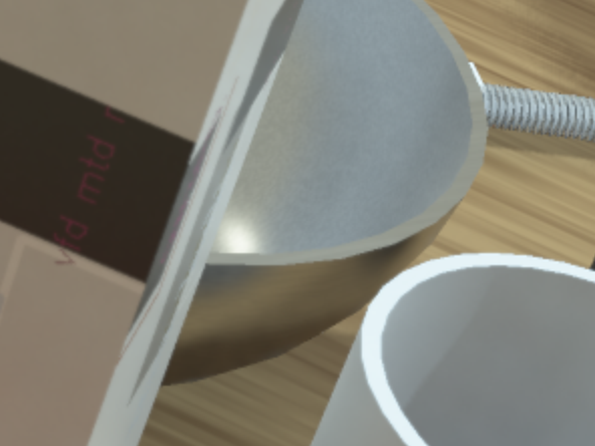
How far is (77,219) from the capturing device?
340 millimetres

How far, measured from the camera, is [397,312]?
0.422m

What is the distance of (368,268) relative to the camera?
0.475 meters

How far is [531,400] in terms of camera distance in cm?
45.3

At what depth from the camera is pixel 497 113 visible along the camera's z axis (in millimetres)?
624

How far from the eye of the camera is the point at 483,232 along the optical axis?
0.599 meters

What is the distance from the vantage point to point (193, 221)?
371 millimetres

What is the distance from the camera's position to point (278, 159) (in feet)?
1.831
